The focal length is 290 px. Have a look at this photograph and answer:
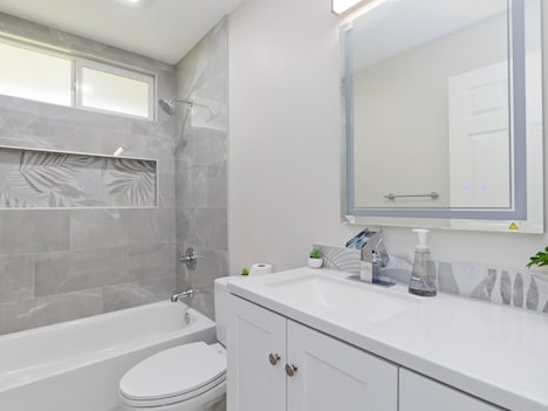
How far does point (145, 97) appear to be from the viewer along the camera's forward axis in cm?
265

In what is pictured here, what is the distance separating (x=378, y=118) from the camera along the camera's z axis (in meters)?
1.19

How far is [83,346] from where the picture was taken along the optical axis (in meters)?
2.12

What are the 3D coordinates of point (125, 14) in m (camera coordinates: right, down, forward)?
(-1.05, -1.34, 2.00)

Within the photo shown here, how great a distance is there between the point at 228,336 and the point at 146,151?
201 centimetres

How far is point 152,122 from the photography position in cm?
257

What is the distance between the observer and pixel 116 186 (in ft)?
7.93

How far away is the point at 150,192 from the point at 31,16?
1494 mm

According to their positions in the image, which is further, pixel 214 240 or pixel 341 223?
pixel 214 240

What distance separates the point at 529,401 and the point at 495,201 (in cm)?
62

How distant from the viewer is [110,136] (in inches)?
91.9

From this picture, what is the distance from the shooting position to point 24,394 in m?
1.39

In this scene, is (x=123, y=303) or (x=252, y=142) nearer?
(x=252, y=142)

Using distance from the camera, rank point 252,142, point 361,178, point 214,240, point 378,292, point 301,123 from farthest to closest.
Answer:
1. point 214,240
2. point 252,142
3. point 301,123
4. point 361,178
5. point 378,292

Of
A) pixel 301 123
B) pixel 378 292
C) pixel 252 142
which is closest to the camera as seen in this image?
pixel 378 292

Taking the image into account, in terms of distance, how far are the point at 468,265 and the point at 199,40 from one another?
95.1 inches

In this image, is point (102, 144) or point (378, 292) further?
point (102, 144)

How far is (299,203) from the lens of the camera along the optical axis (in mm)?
1505

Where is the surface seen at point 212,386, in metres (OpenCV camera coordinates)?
(-0.29, 0.85, 1.35)

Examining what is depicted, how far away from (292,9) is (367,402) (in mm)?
1727

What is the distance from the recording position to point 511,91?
2.82 ft

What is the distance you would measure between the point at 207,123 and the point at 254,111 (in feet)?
1.99

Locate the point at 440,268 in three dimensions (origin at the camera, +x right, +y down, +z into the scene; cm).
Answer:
(55, 21, 98)
